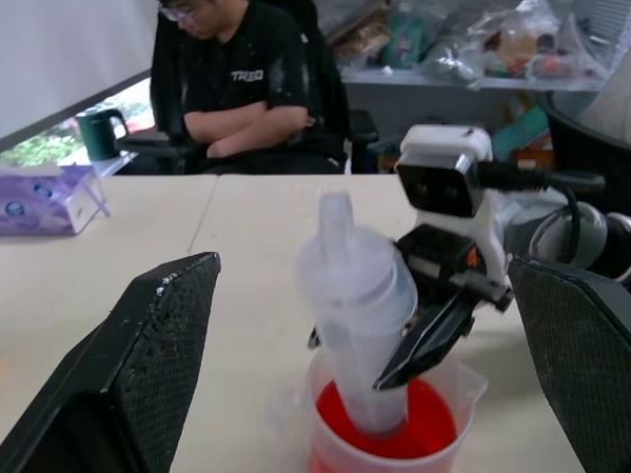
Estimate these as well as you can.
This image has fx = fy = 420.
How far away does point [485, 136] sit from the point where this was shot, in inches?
8.4 in.
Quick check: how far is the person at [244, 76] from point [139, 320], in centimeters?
108.2 cm.
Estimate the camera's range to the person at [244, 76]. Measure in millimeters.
1052 mm.
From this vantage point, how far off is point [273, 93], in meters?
1.037 m.
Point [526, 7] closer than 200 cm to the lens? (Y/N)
Y.
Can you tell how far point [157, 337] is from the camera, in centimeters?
6.8 cm.
